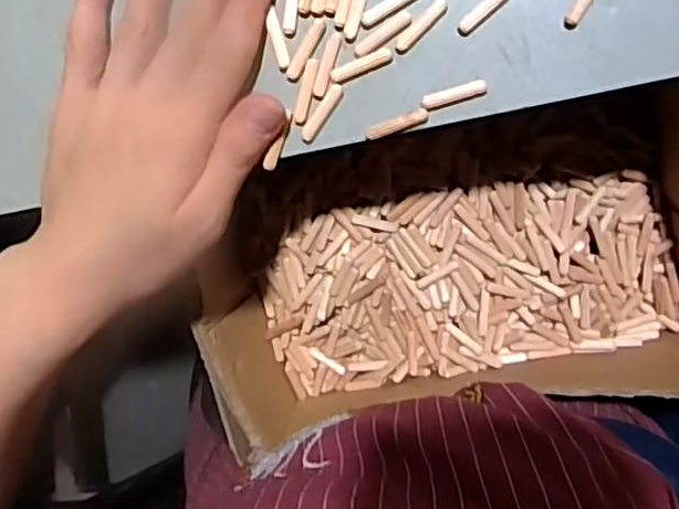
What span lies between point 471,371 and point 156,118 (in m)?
0.255

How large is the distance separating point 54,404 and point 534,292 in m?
0.934

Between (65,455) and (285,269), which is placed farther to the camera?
(65,455)

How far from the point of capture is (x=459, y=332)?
432mm

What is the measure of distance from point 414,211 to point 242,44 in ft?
0.533

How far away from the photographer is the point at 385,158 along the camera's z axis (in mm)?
414

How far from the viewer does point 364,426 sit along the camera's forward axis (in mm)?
349

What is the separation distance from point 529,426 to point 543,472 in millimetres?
26

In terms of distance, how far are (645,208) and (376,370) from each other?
0.209 m

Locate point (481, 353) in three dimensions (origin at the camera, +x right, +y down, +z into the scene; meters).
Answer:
(0.092, 0.063, 0.434)

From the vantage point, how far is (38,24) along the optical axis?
1.093ft

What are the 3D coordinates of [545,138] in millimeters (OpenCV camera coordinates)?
(133, -75, 421)

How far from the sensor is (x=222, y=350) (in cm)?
42.0

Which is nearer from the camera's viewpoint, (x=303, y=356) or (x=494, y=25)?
(x=494, y=25)

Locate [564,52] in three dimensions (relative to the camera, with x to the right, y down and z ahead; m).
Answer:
(0.100, -0.090, 0.287)

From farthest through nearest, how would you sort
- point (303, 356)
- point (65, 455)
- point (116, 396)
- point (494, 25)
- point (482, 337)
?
point (116, 396) > point (65, 455) > point (303, 356) > point (482, 337) > point (494, 25)

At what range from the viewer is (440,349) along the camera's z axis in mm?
437

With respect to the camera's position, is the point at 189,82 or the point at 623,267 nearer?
the point at 189,82

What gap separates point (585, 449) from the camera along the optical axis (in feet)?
0.927

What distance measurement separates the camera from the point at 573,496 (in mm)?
261

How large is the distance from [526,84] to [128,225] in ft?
0.612

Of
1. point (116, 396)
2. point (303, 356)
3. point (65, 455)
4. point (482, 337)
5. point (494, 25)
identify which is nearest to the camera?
point (494, 25)

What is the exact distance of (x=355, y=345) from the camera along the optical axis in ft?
1.520
